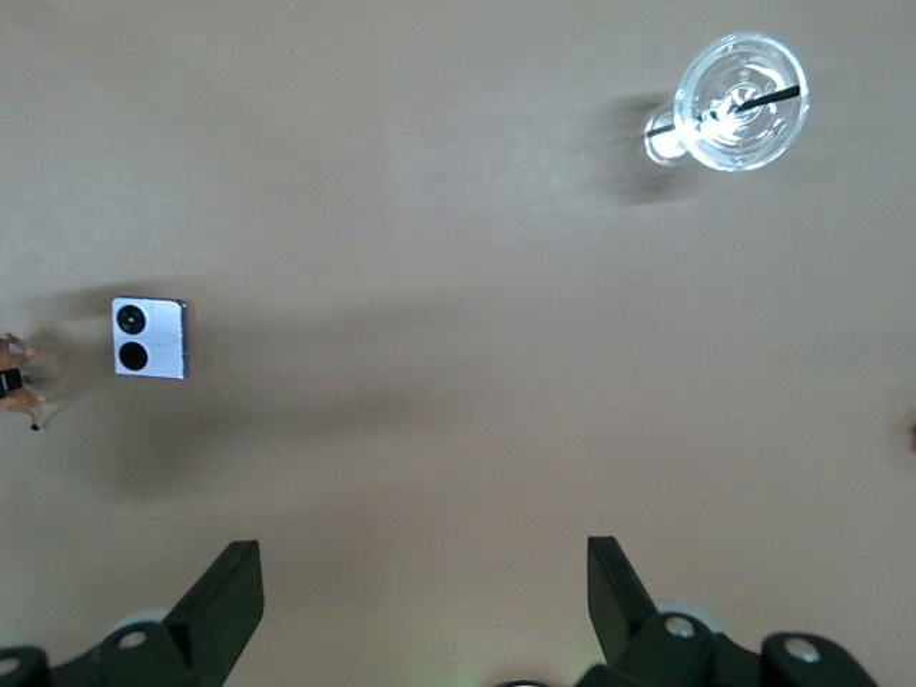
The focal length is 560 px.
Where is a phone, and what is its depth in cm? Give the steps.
Location: (149, 337)
Edge pixels: (149, 298), (149, 377)
Apparent span = 377 − 298 = 79 px
Actual span ≈ 8.5 cm
Depth = focal length × actual span / apparent span = 560 × 8.5 / 79 = 60.3 cm
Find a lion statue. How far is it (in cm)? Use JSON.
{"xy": [19, 385], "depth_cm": 59.1}
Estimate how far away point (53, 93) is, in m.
0.550
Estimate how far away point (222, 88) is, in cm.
54.5
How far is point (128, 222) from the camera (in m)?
0.574
